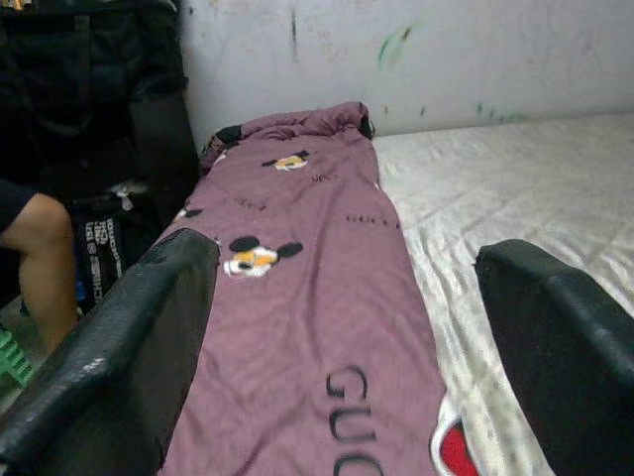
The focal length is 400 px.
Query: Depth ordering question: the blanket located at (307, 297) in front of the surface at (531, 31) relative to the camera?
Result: Yep.
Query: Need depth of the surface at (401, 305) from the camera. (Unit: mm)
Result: 494 mm.
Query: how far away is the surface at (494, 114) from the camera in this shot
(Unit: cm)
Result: 128.8 cm.
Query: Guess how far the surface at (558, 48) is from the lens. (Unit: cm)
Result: 119.6 cm.
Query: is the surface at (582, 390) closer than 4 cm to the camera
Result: Nope.
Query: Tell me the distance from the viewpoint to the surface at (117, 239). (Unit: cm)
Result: 113.0 cm.
